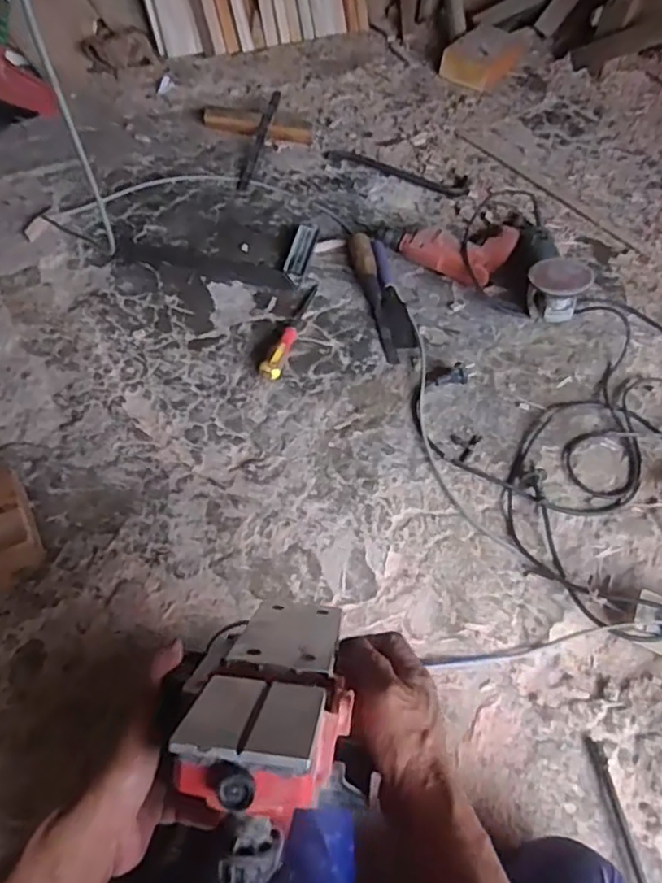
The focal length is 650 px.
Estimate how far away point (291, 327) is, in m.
1.04
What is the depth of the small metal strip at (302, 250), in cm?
117.6
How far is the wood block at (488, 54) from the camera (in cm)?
165.0
